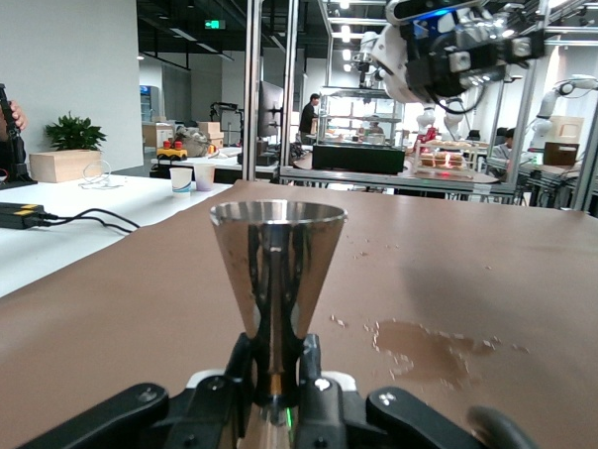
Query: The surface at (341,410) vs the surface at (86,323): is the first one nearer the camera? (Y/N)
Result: Y.
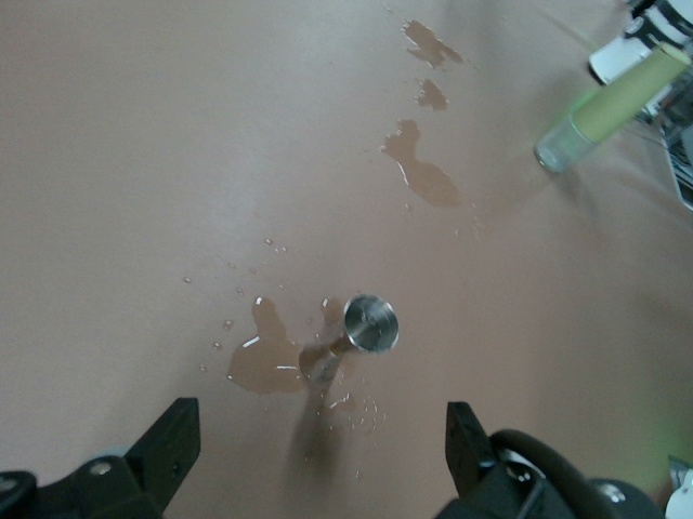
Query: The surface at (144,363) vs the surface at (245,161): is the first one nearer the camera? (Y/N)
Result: Y.
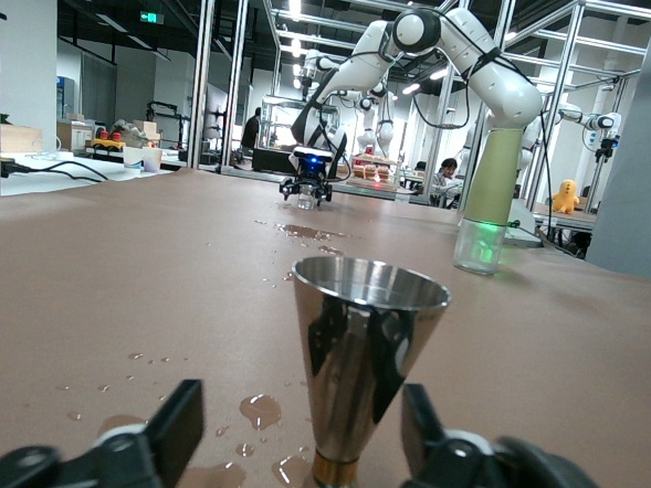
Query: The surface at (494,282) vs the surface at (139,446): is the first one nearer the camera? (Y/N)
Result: N.
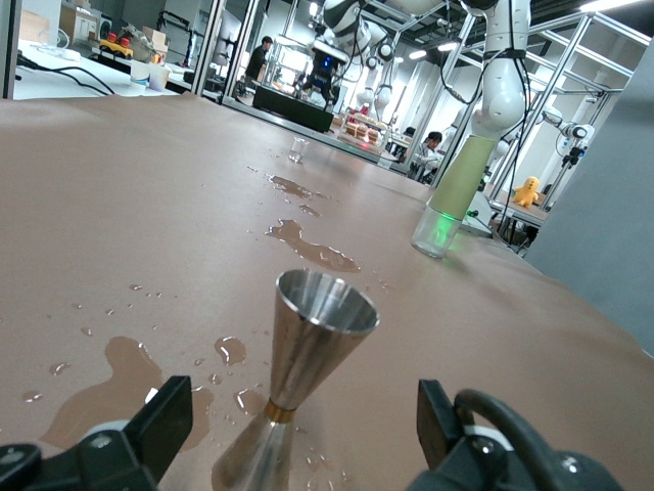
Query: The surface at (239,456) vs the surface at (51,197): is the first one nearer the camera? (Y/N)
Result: Y.
